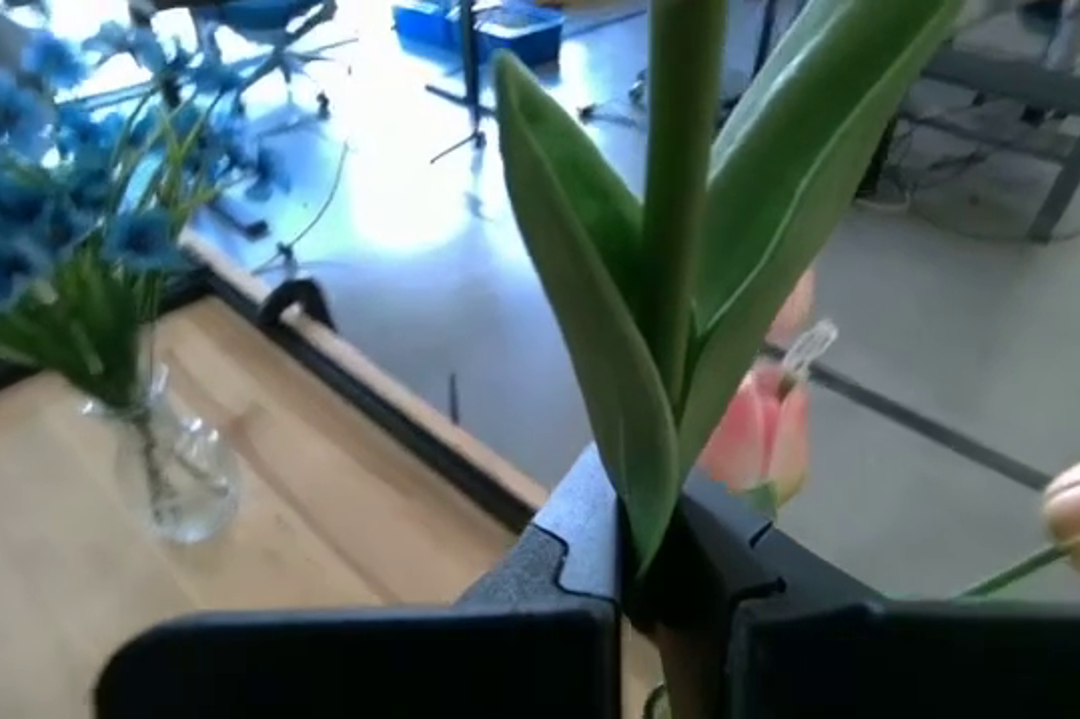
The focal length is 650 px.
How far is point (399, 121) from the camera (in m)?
3.20
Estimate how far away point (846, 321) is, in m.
2.14
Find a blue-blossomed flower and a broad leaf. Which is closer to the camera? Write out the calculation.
Blue-blossomed flower: pixel (53, 61), depth ≈ 34.8 cm
Broad leaf: pixel (800, 137), depth ≈ 8.1 cm
Compare the depths: 8.1 < 34.8
Closer: broad leaf
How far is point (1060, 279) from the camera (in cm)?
233.4
